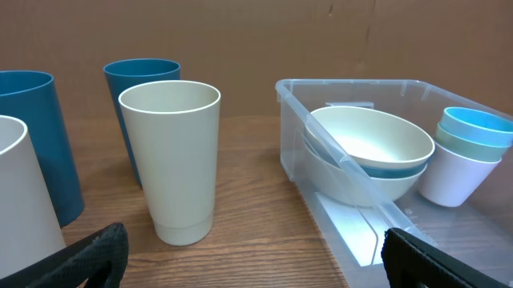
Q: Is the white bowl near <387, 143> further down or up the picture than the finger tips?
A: In the picture, the white bowl near <387, 143> appears further up.
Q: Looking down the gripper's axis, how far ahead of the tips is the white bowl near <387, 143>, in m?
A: Around 0.292 meters forward.
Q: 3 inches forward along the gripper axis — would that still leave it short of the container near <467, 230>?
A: yes
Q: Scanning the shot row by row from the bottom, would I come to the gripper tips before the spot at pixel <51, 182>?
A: Yes.
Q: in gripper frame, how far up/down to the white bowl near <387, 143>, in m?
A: It's 0.103 meters down.
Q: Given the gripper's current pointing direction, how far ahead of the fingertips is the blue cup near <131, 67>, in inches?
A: 10.9 inches forward.
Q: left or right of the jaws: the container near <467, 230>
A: Confirmed: right.
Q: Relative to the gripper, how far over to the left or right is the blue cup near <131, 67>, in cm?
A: About 16.5 centimeters left.
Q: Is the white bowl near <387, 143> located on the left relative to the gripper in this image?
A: no
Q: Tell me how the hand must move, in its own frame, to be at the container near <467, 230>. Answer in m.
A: Go 0.272 meters right, 0.174 meters down and 0.180 meters forward.
